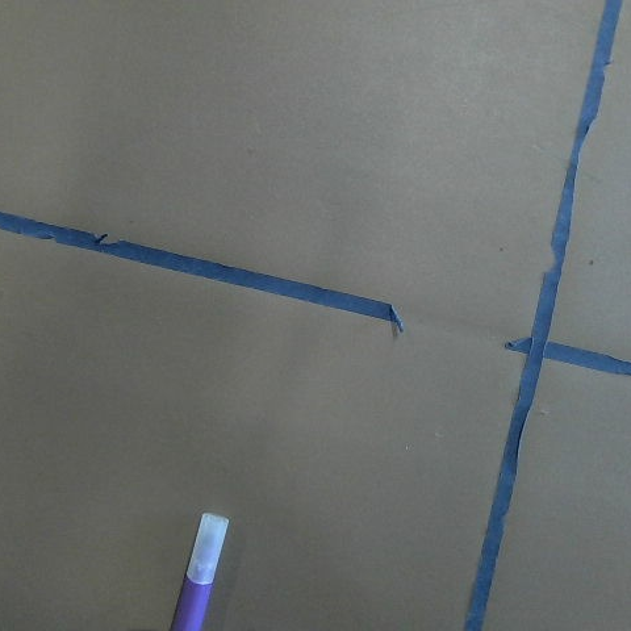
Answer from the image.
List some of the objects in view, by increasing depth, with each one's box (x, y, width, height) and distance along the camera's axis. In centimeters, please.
- purple marker: [171, 513, 58, 118], 34.5 cm
- blue tape: [465, 0, 157, 631], 36.5 cm

